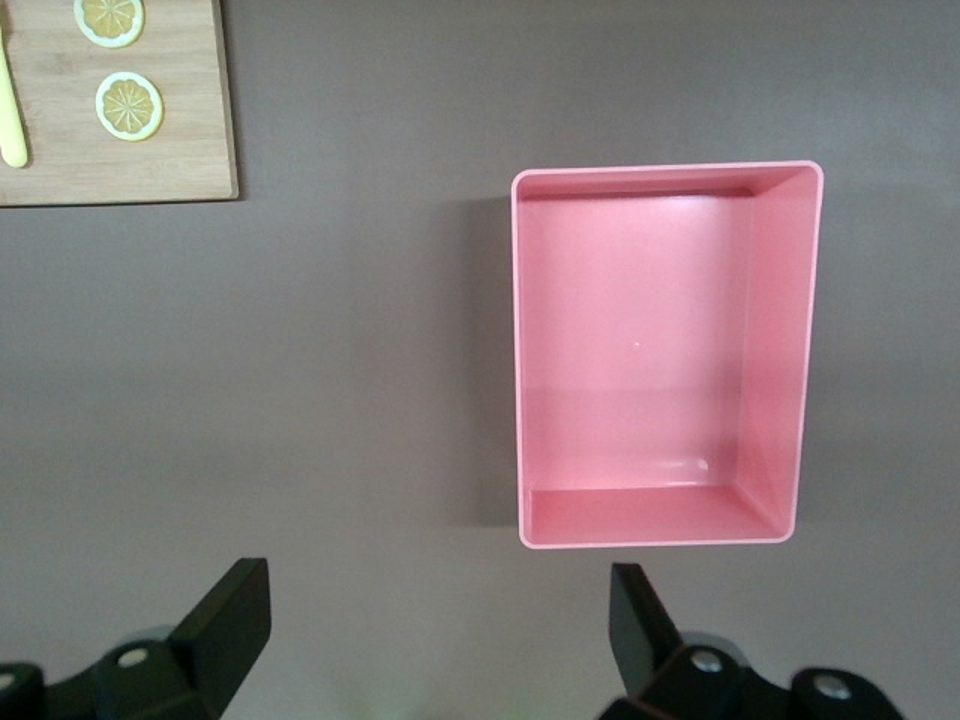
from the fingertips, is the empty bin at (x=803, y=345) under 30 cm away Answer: no
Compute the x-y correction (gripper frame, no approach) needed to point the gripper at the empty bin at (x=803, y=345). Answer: right by 27.5 cm, up by 3.7 cm
